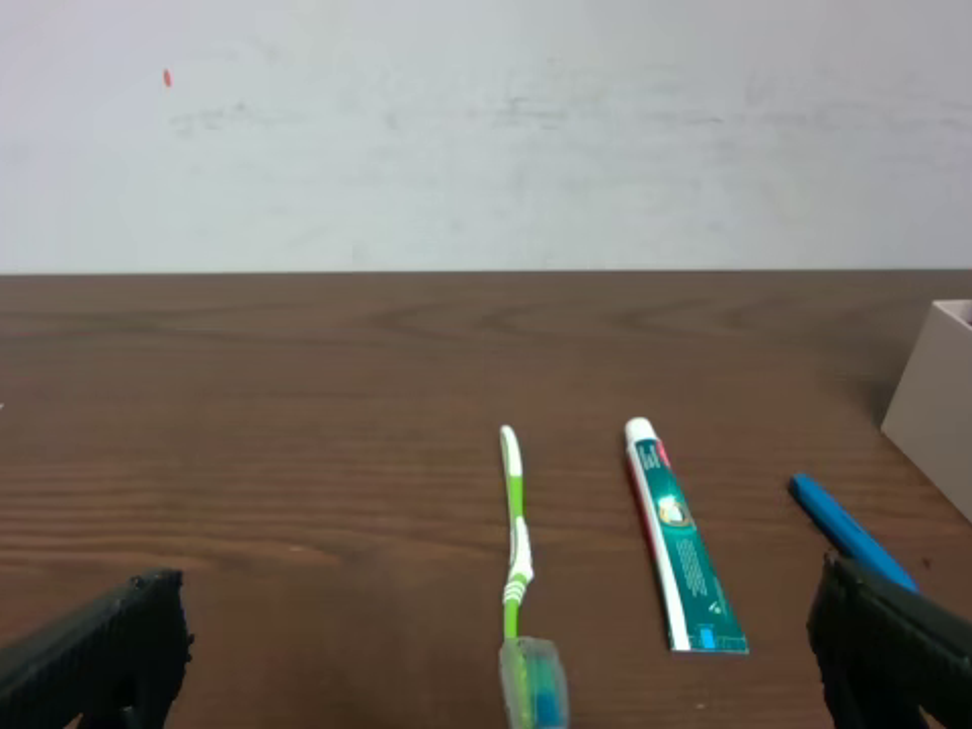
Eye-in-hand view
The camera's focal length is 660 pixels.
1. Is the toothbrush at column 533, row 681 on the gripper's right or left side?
right
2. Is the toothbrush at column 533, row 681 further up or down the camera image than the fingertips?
down
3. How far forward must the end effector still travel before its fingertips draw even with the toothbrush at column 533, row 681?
10.2 cm
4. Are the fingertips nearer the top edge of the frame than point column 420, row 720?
yes
